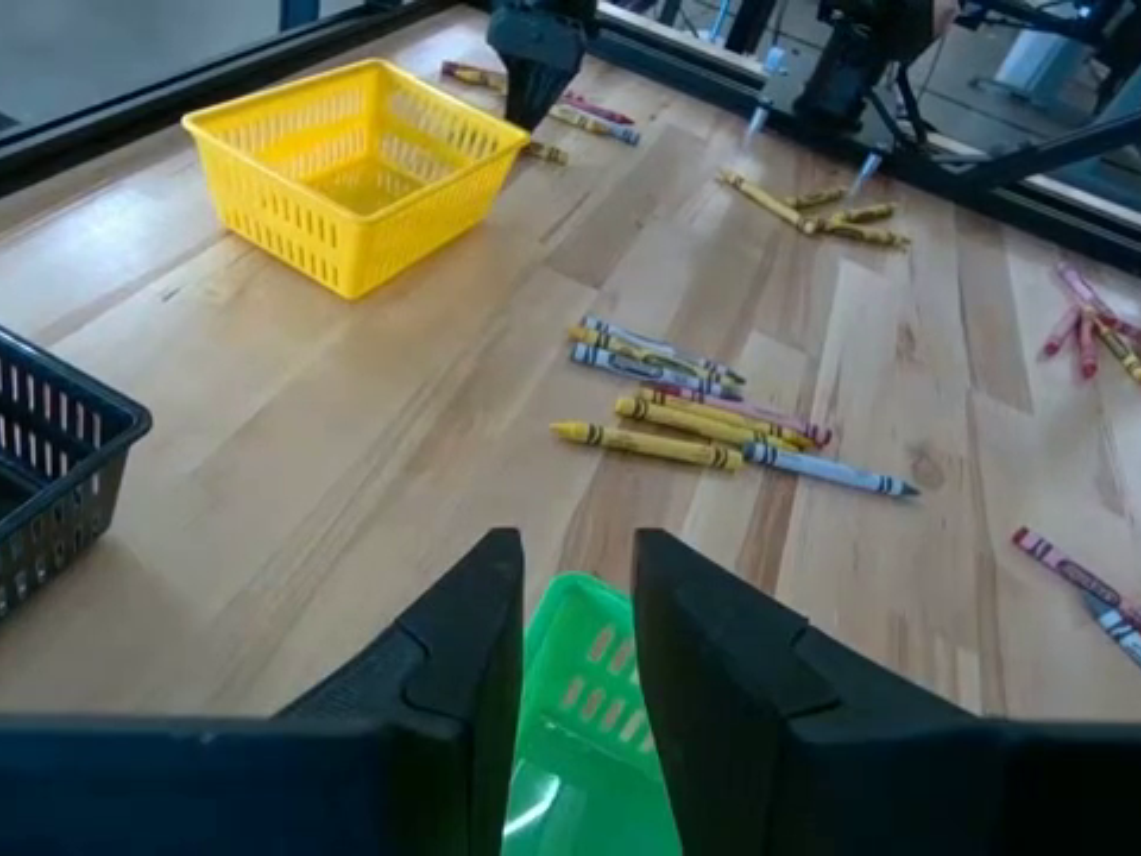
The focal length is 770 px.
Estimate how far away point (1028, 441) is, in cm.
44.1
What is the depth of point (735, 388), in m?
0.40
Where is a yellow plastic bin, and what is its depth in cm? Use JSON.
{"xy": [355, 162], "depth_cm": 46.9}
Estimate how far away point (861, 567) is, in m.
0.34
